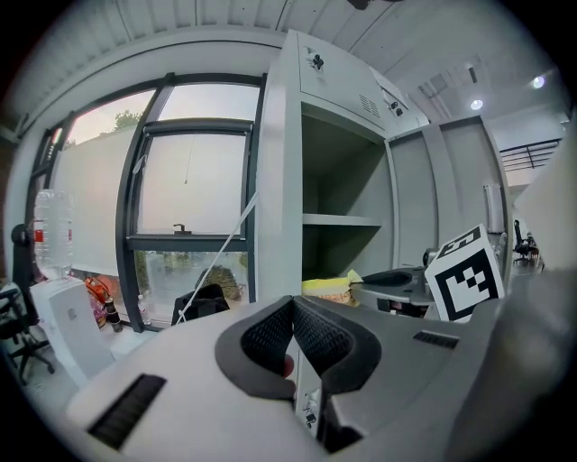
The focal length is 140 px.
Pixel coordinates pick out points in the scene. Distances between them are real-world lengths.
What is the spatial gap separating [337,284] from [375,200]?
27.6 cm

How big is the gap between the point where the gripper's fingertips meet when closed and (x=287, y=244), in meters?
0.082

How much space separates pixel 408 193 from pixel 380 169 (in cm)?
11.3

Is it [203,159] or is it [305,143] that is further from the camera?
[203,159]

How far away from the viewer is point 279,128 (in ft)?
0.690

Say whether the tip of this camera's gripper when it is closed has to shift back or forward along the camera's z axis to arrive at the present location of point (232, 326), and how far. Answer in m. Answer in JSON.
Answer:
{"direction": "back", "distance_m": 0.047}

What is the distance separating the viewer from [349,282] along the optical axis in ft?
0.649

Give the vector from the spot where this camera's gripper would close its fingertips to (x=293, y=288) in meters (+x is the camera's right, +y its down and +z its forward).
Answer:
(-0.002, 0.030, 0.077)

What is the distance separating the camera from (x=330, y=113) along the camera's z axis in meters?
0.220

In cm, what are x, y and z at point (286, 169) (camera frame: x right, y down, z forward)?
(-0.4, -8.8, 18.5)

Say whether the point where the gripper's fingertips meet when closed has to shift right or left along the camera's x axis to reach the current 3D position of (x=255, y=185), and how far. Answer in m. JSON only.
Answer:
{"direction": "left", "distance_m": 0.221}

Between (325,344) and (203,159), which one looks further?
(203,159)

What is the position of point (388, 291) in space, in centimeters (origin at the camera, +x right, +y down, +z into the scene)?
(12.2, 7.6, 13.8)

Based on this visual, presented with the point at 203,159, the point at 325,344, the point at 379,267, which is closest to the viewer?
the point at 325,344

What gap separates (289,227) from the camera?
0.186m

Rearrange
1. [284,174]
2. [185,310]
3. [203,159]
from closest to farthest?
[284,174]
[185,310]
[203,159]

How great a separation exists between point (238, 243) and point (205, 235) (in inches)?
8.79

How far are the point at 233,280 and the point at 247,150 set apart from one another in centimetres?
101.4

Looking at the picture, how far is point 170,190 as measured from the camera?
702 millimetres

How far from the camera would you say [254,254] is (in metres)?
0.775

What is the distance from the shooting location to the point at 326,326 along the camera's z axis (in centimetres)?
6.8

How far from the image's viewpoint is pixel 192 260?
0.799m

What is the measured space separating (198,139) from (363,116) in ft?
3.326

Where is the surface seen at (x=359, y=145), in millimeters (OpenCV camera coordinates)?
(209, -252, 341)

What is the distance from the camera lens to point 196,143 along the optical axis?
29.04 inches

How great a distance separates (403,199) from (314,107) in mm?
280

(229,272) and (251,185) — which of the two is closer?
(251,185)
